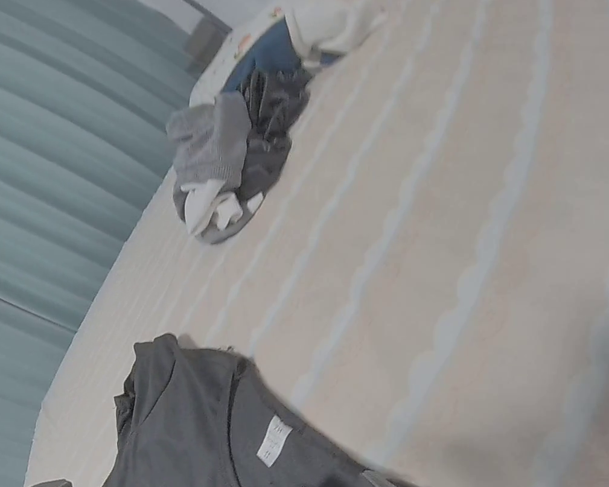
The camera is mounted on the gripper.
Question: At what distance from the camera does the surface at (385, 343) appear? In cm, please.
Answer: 19.3 centimetres

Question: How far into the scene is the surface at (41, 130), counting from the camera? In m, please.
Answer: 1.136 metres

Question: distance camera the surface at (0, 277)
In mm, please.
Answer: 1084 millimetres

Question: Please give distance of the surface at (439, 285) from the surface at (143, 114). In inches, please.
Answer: 65.4 inches

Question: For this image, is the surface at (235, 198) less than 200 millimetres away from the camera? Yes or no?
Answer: no

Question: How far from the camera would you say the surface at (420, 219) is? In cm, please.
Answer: 23.3 centimetres

